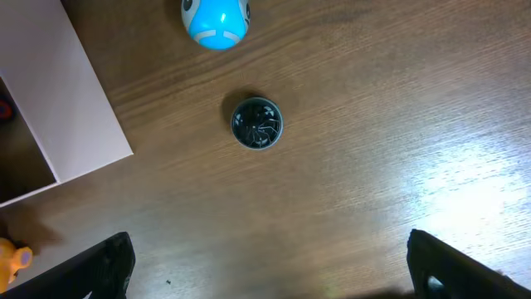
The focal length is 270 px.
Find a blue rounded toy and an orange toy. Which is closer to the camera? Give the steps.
Blue rounded toy: pixel (216, 19), depth ~ 21.9 cm
Orange toy: pixel (15, 257), depth ~ 36.2 cm
Compare the depths: 21.9 < 36.2
Closer: blue rounded toy
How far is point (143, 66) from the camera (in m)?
0.293
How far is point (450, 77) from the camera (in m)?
0.257
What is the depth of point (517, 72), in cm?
24.9
